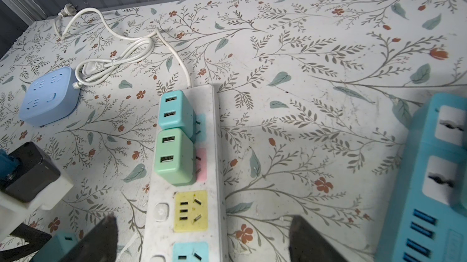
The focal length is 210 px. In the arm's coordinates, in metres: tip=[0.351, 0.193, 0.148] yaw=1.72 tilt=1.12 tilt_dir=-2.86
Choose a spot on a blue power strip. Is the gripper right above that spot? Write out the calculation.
Blue power strip: at (436, 256)
Going straight down, the gripper lands at: (240, 249)
Error right in the picture: about 0.136 m
Error up in the picture: about -0.008 m
Picture right, in the arm's axes = (cos(yaw), sin(yaw)) = (cos(1.72), sin(1.72)) = (-0.149, 0.989)
Picture up, in the arm's axes = (-sin(yaw), cos(yaw)) = (-0.989, -0.149)
Move = error right * picture right + error up * picture up = 0.136 * (-0.149, 0.989) + (-0.008) * (-0.989, -0.149) = (-0.012, 0.136) m
New position = tip + move = (0.351, 0.193) + (-0.012, 0.136) = (0.339, 0.329) m
Distance to move = sqrt((-0.012)^2 + 0.136^2) = 0.137 m
Lined up (within 0.02 m)? 0.137 >= 0.02, so no
